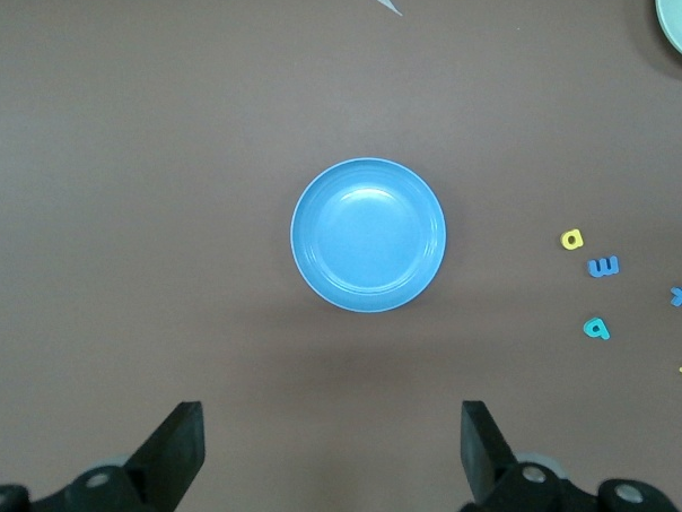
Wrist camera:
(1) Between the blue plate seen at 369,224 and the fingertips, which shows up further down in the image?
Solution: the fingertips
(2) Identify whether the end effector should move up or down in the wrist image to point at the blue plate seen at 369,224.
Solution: up
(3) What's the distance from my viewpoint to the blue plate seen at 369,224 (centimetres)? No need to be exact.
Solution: 57
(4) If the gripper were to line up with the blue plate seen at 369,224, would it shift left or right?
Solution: right
